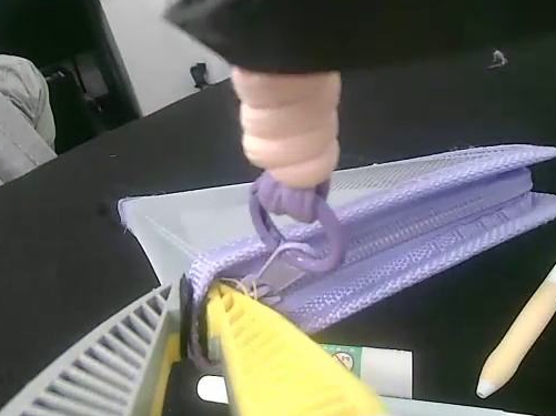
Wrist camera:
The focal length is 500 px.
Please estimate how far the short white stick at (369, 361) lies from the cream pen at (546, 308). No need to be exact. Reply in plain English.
87 millimetres

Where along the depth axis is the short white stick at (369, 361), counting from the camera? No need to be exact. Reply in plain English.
232 millimetres from the camera.

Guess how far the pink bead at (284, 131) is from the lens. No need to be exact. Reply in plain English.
The pink bead at (284, 131) sits about 91 millimetres away.

